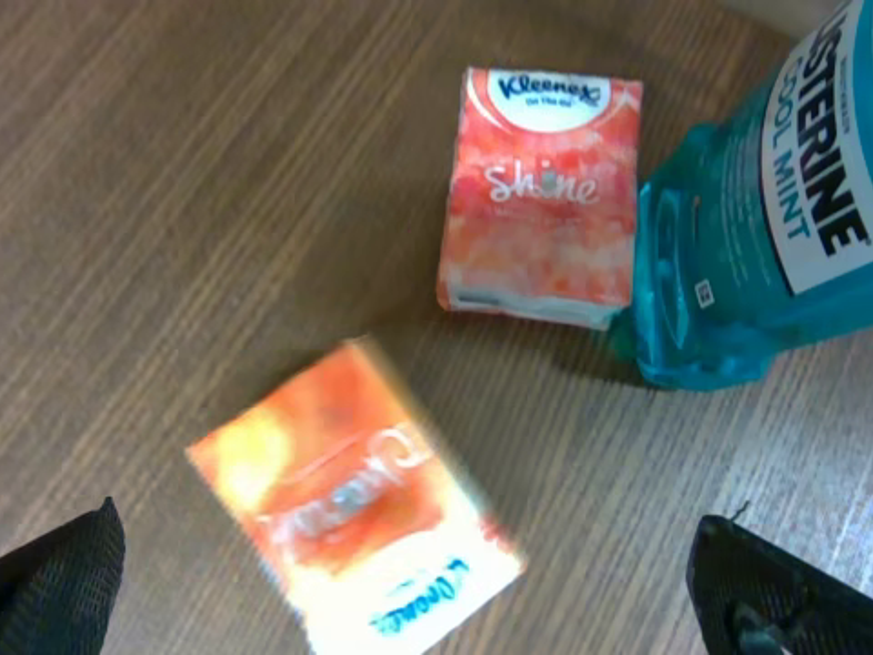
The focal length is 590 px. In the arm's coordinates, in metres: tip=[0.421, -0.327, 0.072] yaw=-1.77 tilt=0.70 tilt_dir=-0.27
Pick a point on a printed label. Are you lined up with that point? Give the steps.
Printed label: at (824, 215)
Going straight down, the gripper lands at: (388, 520)
Offset right in the image ≈ 0.075 m
Offset up in the image ≈ 0.056 m
Image right, in the arm's axes = (cos(yaw), sin(yaw)) = (cos(-1.77), sin(-1.77)) = (-0.198, -0.980)
Image up, in the arm's axes = (-sin(yaw), cos(yaw)) = (0.980, -0.198)
Move = offset right × image right + offset up × image up = 0.075 × (-0.198, -0.980) + 0.056 × (0.980, -0.198) = (0.040, -0.085) m
New position = tip + move = (0.421, -0.327) + (0.040, -0.085) = (0.461, -0.412) m
Length of the move = √(0.040² + (-0.085)²) = 0.094 m
Lined up (within 0.02 m)? 0.094 ≥ 0.02, so no
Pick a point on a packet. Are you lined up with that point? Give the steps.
Packet: at (542, 202)
Going straight down, the gripper lands at: (388, 520)
Offset right in the image ≈ 0.041 m
Offset up in the image ≈ 0.086 m
Image right, in the arm's axes = (cos(yaw), sin(yaw)) = (cos(-1.77), sin(-1.77)) = (-0.198, -0.980)
Image up, in the arm's axes = (-sin(yaw), cos(yaw)) = (0.980, -0.198)
Move = offset right × image right + offset up × image up = 0.041 × (-0.198, -0.980) + 0.086 × (0.980, -0.198) = (0.076, -0.057) m
New position = tip + move = (0.421, -0.327) + (0.076, -0.057) = (0.497, -0.384) m
Length of the move = √(0.076² + (-0.057)²) = 0.095 m
Lined up (within 0.02 m)? 0.095 ≥ 0.02, so no
